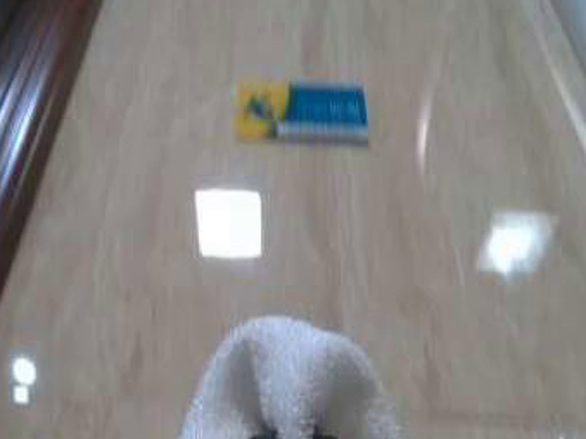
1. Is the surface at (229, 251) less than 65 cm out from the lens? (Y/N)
Y.
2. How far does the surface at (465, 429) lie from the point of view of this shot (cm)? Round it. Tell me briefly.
I'd estimate 36 cm.
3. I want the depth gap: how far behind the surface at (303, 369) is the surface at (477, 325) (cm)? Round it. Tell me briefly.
The surface at (477, 325) sits 20 cm further back.
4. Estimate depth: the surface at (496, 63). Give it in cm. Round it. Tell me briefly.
Maybe 59 cm.
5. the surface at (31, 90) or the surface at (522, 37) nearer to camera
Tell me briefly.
The surface at (31, 90).
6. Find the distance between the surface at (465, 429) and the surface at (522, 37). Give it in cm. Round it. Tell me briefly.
38 cm
